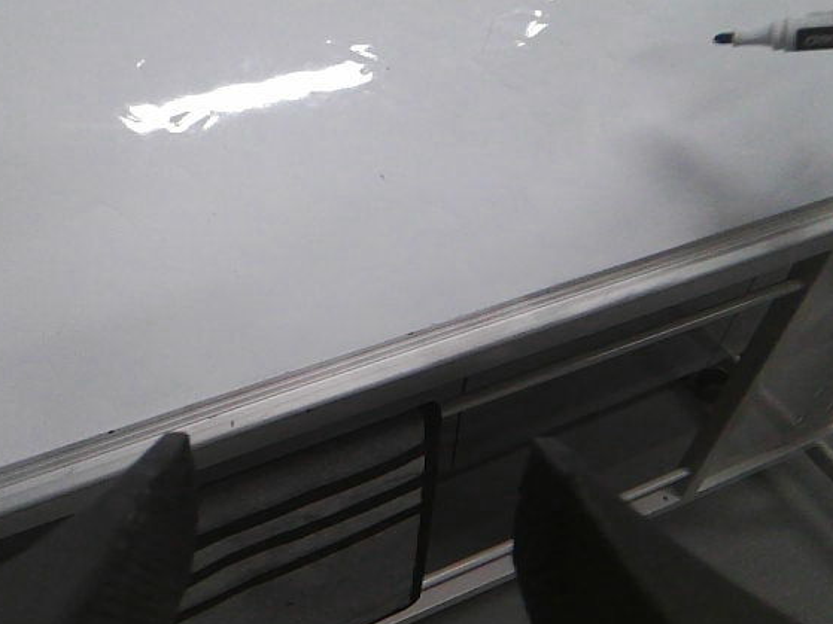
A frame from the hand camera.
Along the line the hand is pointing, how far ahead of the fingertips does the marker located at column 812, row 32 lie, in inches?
Approx. 7.5 inches

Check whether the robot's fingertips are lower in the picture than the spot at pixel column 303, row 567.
No

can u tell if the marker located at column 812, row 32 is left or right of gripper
Right

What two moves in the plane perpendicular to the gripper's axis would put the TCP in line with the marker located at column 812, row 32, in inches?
Right: 6.7 inches / up: 2.4 inches

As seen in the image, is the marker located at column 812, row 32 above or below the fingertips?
Above

